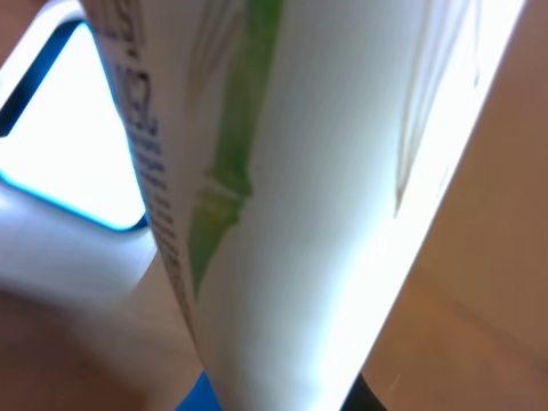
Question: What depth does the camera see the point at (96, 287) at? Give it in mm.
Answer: 172mm

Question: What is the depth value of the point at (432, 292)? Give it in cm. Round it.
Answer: 43cm

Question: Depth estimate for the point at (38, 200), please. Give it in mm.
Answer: 153mm

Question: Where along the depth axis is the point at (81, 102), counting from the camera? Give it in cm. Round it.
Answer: 16cm

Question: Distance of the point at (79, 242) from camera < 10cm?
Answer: No

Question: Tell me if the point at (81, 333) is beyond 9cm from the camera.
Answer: Yes

